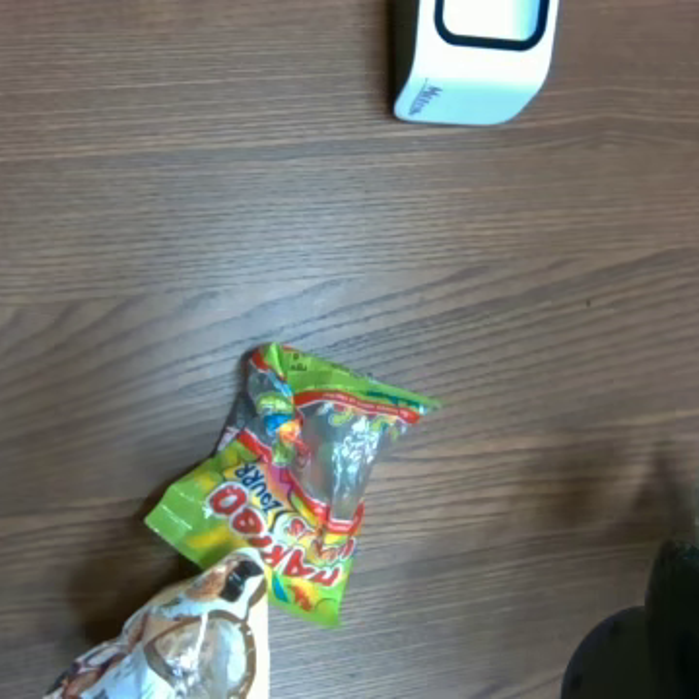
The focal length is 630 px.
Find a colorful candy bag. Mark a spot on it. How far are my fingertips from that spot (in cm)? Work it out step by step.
Where the fingertips would meet: at (300, 574), depth ≈ 9.5 cm
Colorful candy bag: at (270, 496), depth ≈ 36.8 cm
Ahead = object depth − fingertip depth = 36.8 − 9.5 = 27.3 cm
Right of the fingertips ≈ -2.0 cm
Down from the fingertips ≈ 5.0 cm
Straight-line distance = √(ahead² + right² + down²) = √(27.3² + (-2.0)² + 5.0²) = 27.8 cm
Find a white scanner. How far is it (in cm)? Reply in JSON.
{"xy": [472, 45], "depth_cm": 37.3}
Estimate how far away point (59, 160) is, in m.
0.391
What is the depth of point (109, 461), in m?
0.389
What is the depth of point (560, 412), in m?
0.450
